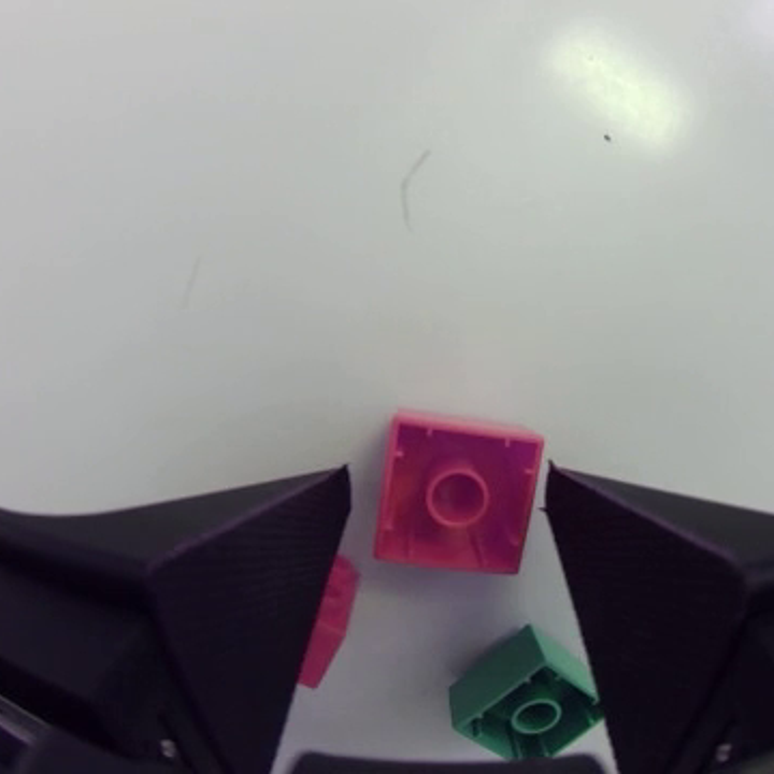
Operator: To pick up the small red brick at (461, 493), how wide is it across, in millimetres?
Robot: 33 mm
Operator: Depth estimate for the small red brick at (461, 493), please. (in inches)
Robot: 4 in
